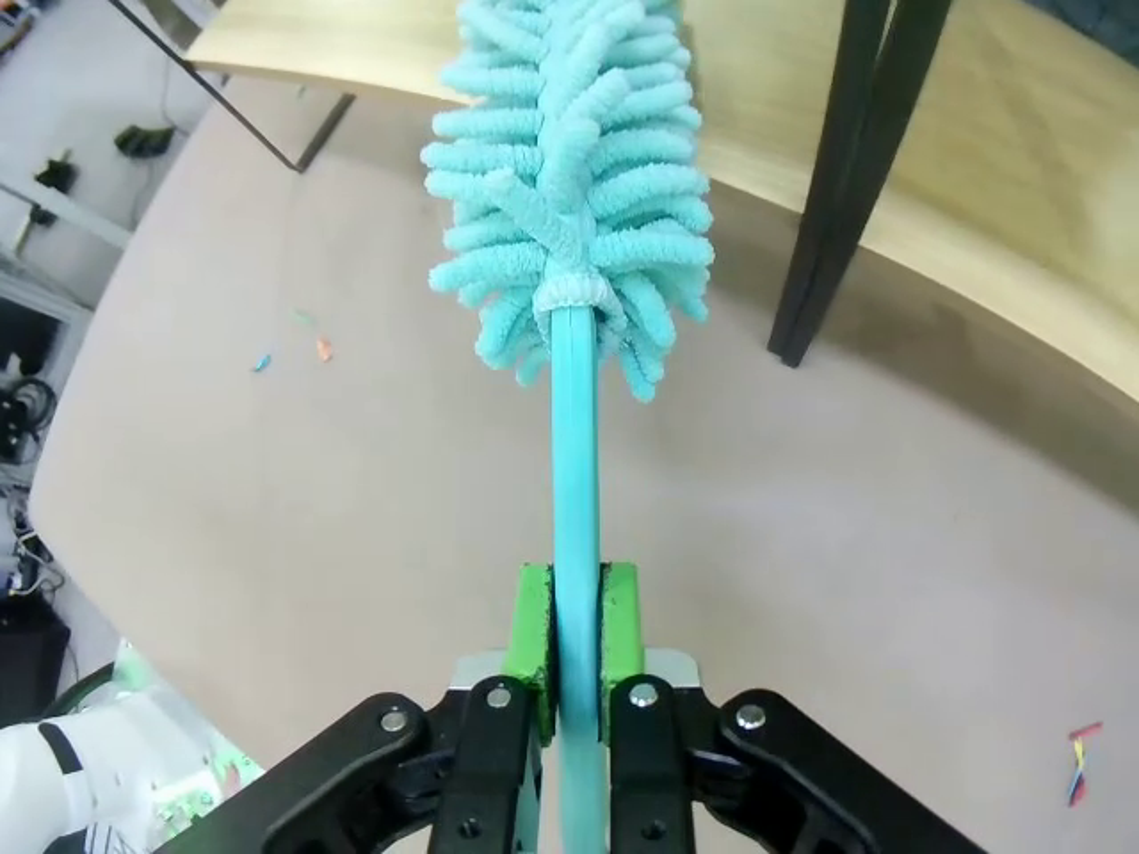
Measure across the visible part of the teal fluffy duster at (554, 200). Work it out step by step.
True span ≈ 5.6 cm
Endpoints: (452, 200), (702, 200)
Span in the image = 702 - 452 = 250 px
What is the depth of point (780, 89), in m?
0.237
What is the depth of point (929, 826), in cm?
6.6
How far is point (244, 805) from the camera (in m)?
0.076
